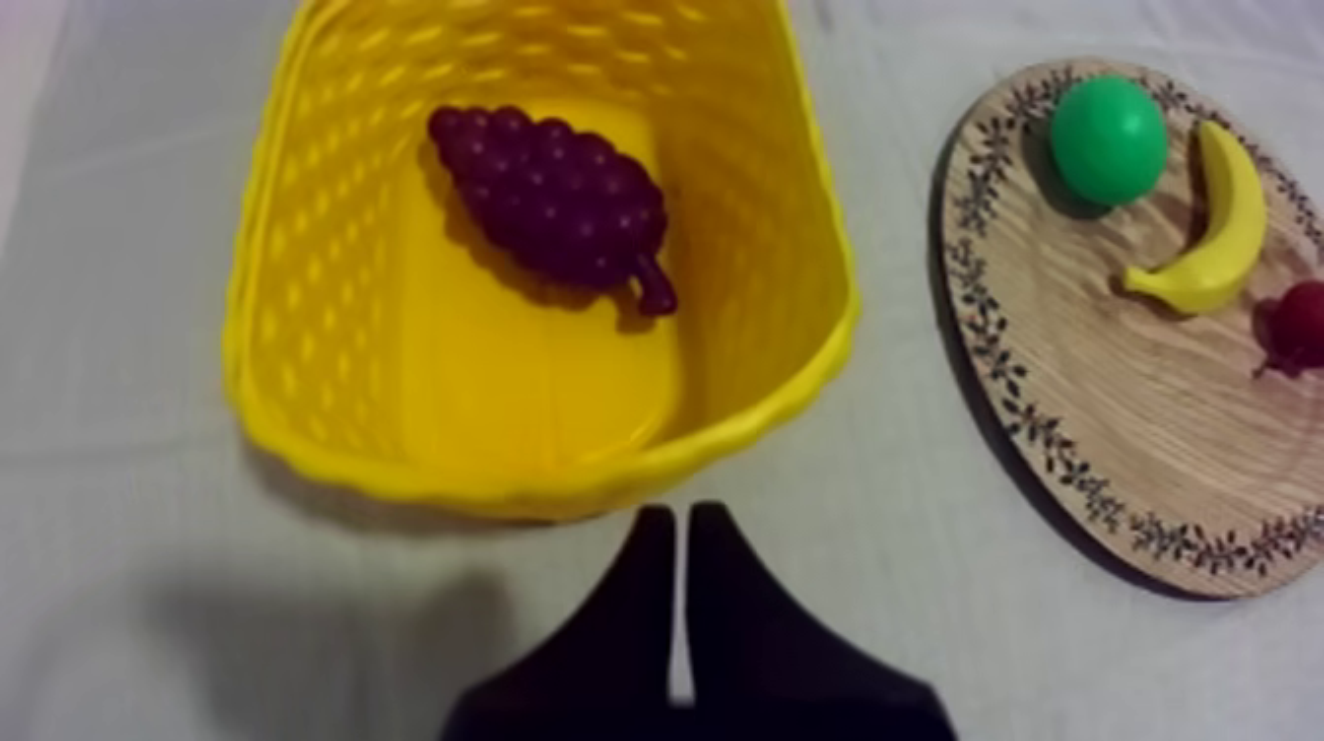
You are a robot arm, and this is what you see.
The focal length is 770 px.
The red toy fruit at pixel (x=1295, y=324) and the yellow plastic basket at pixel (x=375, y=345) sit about 18.9 in from each other.
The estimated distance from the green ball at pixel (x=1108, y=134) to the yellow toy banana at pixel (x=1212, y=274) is 3.8 in.
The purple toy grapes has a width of 2.5 in.
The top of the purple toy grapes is 2.0 in above the table.
